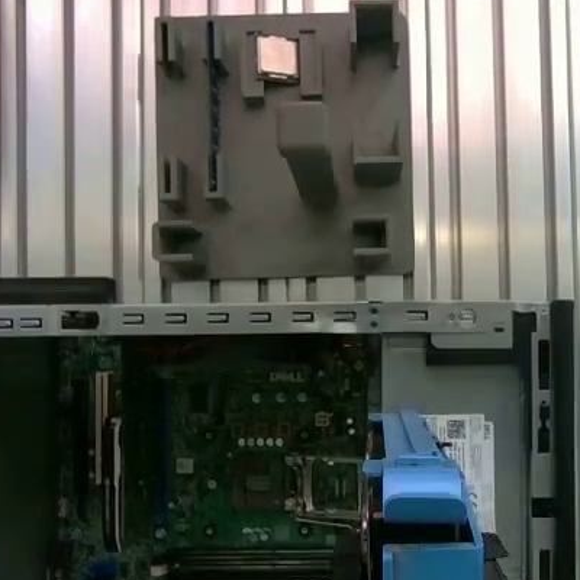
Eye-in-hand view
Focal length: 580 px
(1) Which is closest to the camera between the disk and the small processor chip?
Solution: disk
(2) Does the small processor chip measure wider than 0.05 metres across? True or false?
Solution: False.
